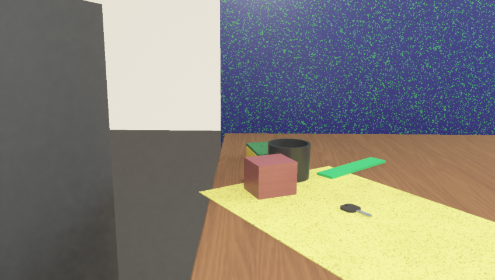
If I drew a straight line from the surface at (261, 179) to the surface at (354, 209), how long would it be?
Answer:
14.0 cm.
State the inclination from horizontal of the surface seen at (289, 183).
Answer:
90 degrees.
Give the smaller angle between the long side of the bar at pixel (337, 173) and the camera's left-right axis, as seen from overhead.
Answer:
41 degrees.
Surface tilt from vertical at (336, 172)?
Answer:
88 degrees.
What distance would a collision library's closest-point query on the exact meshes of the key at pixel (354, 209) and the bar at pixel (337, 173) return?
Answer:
12.6 cm.
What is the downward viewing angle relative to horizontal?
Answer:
13 degrees.
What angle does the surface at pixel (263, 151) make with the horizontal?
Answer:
2 degrees.
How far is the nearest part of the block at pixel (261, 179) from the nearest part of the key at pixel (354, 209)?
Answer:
8.0 cm.
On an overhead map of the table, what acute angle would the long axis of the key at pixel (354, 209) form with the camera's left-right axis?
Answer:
54 degrees.
